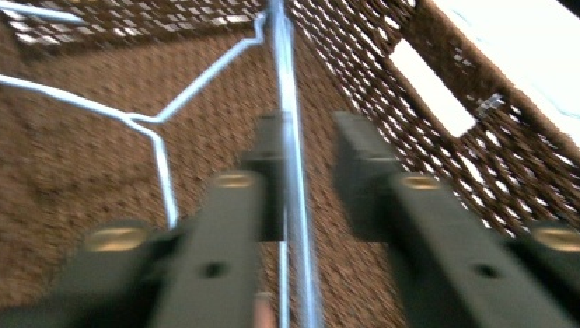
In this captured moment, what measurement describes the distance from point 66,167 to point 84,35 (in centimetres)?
12.2

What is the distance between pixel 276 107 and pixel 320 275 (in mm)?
144

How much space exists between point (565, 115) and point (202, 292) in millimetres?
485

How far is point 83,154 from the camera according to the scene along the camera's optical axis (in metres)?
0.21

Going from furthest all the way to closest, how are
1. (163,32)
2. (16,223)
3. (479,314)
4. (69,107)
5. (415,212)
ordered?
(163,32)
(69,107)
(16,223)
(415,212)
(479,314)

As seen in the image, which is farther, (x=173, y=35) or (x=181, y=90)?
(x=173, y=35)

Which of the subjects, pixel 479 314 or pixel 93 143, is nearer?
pixel 479 314

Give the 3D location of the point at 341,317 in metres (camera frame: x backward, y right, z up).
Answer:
(-0.189, 0.032, -0.096)

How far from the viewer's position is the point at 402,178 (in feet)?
0.26

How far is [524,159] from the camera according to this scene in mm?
166

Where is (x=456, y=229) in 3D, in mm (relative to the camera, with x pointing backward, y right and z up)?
(-61, 33, -13)

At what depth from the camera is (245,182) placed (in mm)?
76

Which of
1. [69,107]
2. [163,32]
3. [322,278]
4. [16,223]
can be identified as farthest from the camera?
[163,32]

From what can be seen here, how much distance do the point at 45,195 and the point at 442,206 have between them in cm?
22.2

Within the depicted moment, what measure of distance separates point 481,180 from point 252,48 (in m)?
0.23

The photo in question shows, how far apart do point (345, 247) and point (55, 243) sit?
0.18 meters

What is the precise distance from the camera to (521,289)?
0.05 meters

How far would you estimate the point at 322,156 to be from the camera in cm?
25.1

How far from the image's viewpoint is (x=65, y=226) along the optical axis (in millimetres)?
182

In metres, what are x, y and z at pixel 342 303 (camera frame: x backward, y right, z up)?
(-0.194, 0.034, -0.090)

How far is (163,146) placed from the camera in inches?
8.81

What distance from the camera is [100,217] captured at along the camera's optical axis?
18.9 centimetres
